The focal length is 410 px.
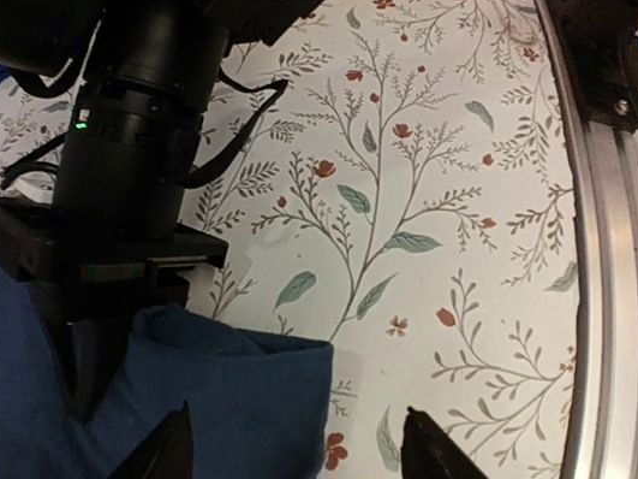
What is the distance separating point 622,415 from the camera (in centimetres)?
16.9

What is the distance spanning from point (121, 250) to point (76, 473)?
0.13 m

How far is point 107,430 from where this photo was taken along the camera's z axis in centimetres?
16.1

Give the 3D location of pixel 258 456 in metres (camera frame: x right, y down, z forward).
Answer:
(-0.022, 0.084, 0.142)

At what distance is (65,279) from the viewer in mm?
113

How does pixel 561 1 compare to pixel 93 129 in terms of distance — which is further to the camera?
pixel 561 1

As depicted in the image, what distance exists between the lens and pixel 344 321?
20.1 cm

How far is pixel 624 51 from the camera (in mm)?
243

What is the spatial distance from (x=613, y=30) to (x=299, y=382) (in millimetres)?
332

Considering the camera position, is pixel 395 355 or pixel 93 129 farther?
pixel 395 355

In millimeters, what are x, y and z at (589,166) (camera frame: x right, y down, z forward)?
(182, -47, 232)

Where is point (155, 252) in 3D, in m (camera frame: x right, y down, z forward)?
(-0.062, 0.005, 0.148)

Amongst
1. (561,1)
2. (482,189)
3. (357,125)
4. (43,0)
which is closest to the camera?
(43,0)

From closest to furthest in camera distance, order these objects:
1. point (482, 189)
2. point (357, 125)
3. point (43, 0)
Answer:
point (43, 0)
point (482, 189)
point (357, 125)

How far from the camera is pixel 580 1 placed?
0.815ft

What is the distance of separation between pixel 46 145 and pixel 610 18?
0.44 m

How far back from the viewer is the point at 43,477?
15.4cm

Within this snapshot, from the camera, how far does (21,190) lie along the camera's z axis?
0.800 feet

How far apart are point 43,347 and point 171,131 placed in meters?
0.15

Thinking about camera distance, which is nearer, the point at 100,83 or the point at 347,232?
the point at 100,83

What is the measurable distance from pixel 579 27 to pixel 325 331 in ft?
1.02

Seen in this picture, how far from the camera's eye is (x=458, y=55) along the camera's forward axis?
275mm

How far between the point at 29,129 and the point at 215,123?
0.17 metres
